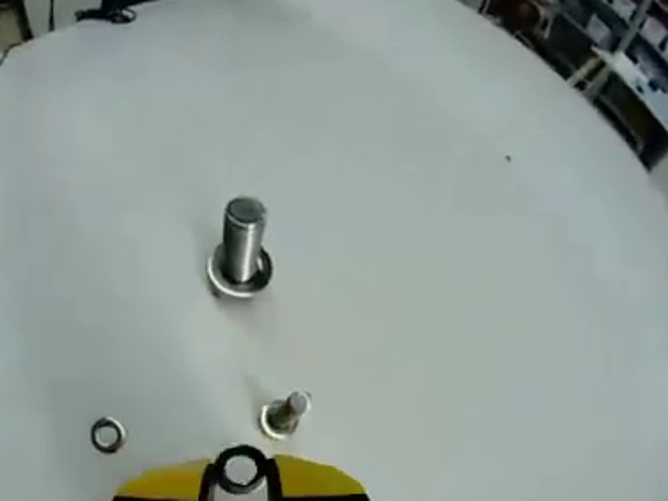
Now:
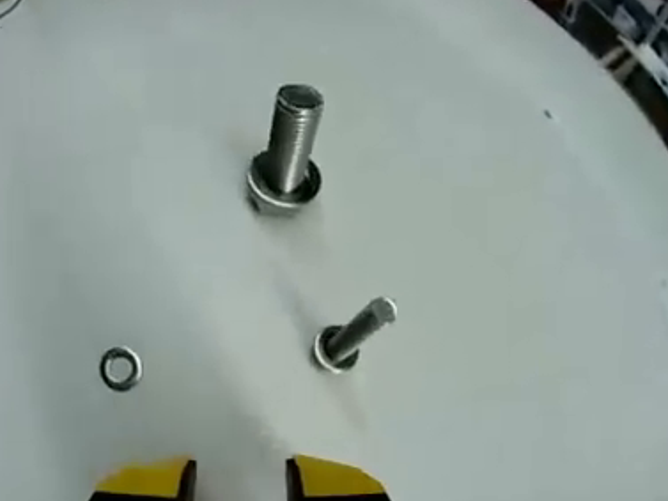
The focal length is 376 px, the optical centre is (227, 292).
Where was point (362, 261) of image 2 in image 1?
[309, 336]
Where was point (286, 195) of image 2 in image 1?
[241, 285]
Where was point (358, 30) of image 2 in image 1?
[320, 94]
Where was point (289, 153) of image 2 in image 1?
[241, 255]
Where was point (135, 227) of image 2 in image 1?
[113, 313]
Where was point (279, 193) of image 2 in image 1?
[235, 283]
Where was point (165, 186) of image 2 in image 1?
[138, 274]
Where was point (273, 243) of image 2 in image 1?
[231, 324]
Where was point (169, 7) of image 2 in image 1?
[141, 77]
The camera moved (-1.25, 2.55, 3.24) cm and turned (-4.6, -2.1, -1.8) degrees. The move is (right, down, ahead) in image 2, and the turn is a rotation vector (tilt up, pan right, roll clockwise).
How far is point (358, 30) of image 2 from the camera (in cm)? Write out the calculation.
Match in image 1: (320, 94)
Lens distortion: too large to triangulate
Depth ≈ 26.2 cm
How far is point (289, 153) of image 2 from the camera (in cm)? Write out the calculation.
Match in image 1: (241, 255)
Lens distortion: too large to triangulate
Depth ≈ 14.7 cm
